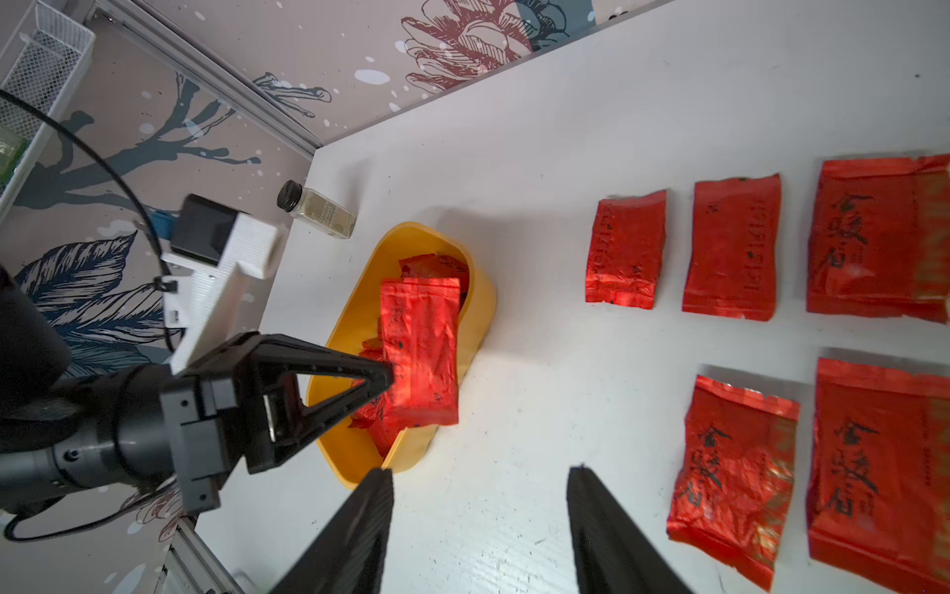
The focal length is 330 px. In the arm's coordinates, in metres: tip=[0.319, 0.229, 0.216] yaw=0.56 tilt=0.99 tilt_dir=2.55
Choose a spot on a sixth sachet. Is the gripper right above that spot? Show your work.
Sixth sachet: pixel (421, 349)
Going straight down, the gripper lands at: (619, 460)
Gap right in the image: about -0.096 m
Gap up in the image: about 0.066 m
Image right, in the arm's axes = (cos(yaw), sin(yaw)) = (cos(0.56), sin(0.56)) = (0.847, 0.531)
Image up, in the arm's axes = (-sin(yaw), cos(yaw)) = (-0.531, 0.847)
Move = gap right * image right + gap up * image up = -0.096 * (0.847, 0.531) + 0.066 * (-0.531, 0.847) = (-0.116, 0.005) m
Target = tip + move = (0.319, 0.229) + (-0.116, 0.005) = (0.203, 0.234) m
Distance to move = sqrt((-0.116)^2 + 0.005^2) = 0.116 m
Lined up (within 0.02 m)? 0.116 >= 0.02, so no
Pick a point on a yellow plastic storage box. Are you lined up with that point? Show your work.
Yellow plastic storage box: pixel (360, 309)
Going straight down, the gripper lands at: (619, 460)
Gap right in the image: about -0.267 m
Gap up in the image: about 0.151 m
Image right, in the arm's axes = (cos(yaw), sin(yaw)) = (cos(0.56), sin(0.56)) = (0.847, 0.531)
Image up, in the arm's axes = (-sin(yaw), cos(yaw)) = (-0.531, 0.847)
Move = gap right * image right + gap up * image up = -0.267 * (0.847, 0.531) + 0.151 * (-0.531, 0.847) = (-0.306, -0.014) m
Target = tip + move = (0.319, 0.229) + (-0.306, -0.014) = (0.013, 0.215) m
Distance to move = sqrt((-0.306)^2 + (-0.014)^2) = 0.306 m
Lined up (within 0.02 m)? 0.306 >= 0.02, so no
